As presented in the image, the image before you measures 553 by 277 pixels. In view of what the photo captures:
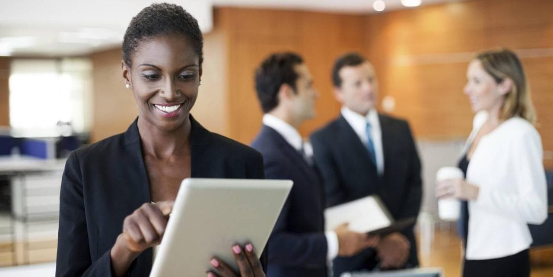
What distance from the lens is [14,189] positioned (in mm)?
8859

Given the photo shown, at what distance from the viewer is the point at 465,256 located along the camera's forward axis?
8.54ft

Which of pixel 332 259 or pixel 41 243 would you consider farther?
pixel 41 243

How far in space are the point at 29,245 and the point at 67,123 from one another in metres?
9.21

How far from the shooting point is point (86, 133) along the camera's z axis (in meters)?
16.7

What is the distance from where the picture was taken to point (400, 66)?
10398 millimetres

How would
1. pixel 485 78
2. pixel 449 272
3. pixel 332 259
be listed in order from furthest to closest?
pixel 449 272 → pixel 332 259 → pixel 485 78

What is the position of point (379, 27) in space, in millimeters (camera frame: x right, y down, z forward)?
(1723, -1853, 10891)

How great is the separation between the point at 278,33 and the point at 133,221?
963cm

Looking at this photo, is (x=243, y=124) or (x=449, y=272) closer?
(x=449, y=272)

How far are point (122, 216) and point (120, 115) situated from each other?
537 inches

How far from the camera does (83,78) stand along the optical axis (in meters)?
16.9

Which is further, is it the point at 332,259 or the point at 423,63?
the point at 423,63

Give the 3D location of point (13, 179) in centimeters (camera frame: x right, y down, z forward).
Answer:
(-351, 54, 873)

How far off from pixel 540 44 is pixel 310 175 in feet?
22.2

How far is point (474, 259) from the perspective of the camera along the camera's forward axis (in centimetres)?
251

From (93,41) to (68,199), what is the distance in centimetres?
1336

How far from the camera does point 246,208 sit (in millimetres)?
1088

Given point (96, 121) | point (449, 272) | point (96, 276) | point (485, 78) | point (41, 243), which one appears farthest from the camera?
point (96, 121)

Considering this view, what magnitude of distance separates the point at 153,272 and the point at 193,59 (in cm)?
40

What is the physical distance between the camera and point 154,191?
1282 mm

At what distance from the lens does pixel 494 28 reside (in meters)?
8.80

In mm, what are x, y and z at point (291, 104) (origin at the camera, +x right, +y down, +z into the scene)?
(61, -136, 2592)
